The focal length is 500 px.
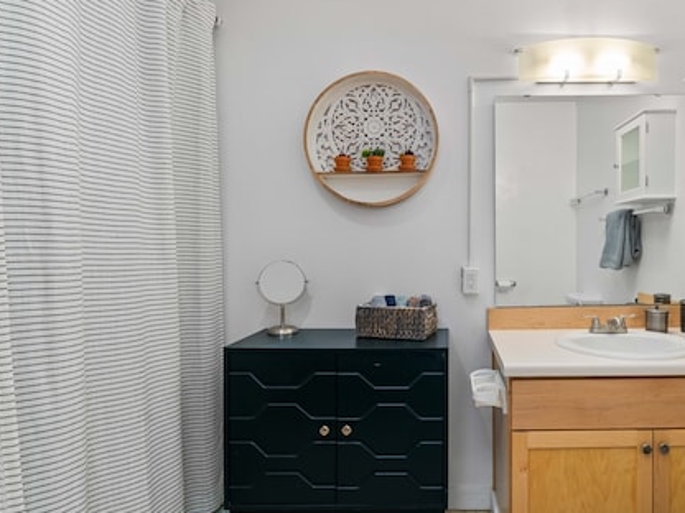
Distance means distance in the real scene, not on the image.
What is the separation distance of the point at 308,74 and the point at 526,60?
1.01 metres

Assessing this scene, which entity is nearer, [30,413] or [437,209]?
[30,413]

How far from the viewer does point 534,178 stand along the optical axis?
86.0 inches

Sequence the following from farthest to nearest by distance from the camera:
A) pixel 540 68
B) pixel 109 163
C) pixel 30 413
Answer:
pixel 540 68 → pixel 109 163 → pixel 30 413

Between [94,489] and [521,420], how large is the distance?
1373 mm

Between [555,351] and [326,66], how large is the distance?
5.31ft

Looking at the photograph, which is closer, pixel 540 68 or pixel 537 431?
pixel 537 431

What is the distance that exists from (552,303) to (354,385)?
0.98 metres

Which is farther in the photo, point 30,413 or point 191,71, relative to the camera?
point 191,71

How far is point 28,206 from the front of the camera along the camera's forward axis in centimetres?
148

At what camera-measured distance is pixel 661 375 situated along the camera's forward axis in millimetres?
1534

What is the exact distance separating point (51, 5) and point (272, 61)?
41.0 inches

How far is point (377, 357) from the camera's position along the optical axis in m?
1.92

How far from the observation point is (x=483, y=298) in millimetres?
2289

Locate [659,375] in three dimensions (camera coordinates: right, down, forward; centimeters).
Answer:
(103, 39, 153)

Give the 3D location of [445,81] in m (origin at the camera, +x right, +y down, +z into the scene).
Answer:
(0.49, -0.82, 2.29)

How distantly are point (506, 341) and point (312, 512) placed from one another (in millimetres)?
1003

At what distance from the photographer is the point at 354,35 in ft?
7.69

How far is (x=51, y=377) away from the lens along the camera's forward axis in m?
1.51

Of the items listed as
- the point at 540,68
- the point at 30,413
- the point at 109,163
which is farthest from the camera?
the point at 540,68

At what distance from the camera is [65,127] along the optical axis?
1553 mm

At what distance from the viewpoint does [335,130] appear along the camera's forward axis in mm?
2357

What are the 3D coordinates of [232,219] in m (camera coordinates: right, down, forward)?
(-0.50, -0.18, 2.44)
